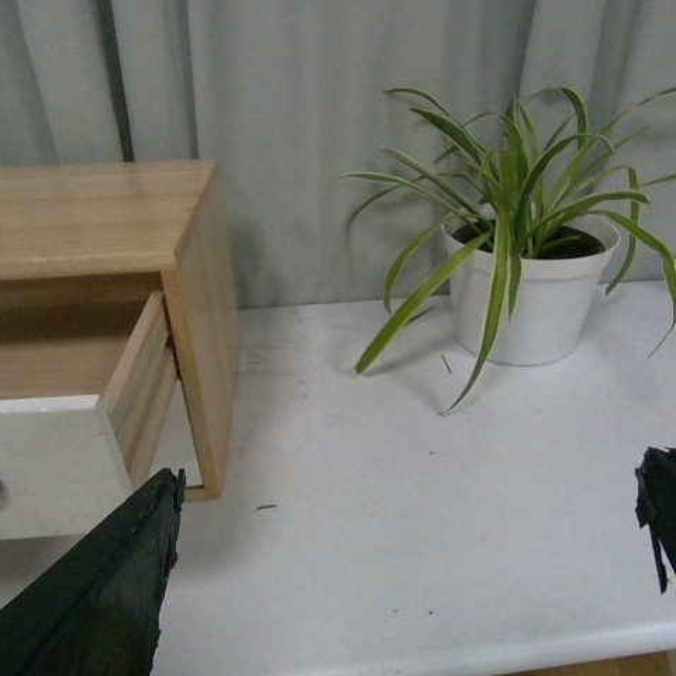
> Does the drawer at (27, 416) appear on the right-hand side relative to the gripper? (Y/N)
N.
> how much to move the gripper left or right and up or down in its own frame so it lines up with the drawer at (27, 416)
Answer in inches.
4.9 in left, 2.3 in down.
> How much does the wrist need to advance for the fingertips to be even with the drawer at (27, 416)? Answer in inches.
Approx. 3.6 in.
